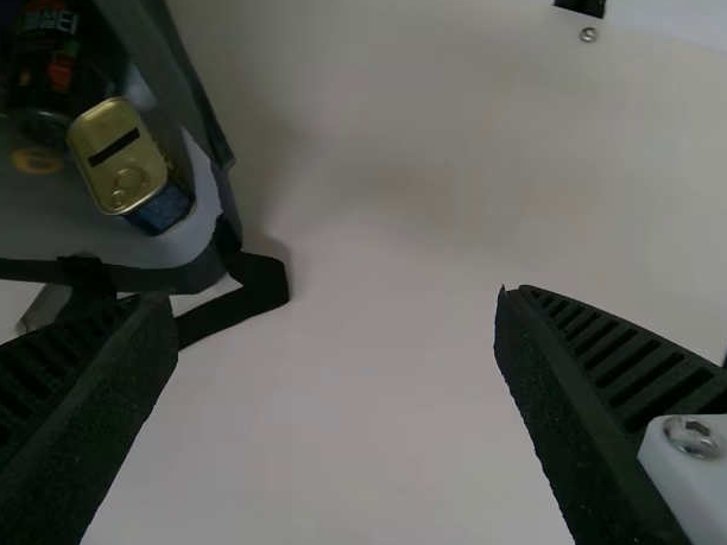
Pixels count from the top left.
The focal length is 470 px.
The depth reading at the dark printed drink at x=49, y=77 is three hundred fifty-six millimetres.
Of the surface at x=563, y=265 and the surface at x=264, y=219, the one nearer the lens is the surface at x=563, y=265.
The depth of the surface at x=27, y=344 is eighty-nine millimetres.
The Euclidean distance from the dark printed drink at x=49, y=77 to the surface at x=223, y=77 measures one hundred thirty millimetres.
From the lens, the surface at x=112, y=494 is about three hundred seventeen millimetres away.
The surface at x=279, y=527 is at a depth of two hundred ninety-three millimetres.
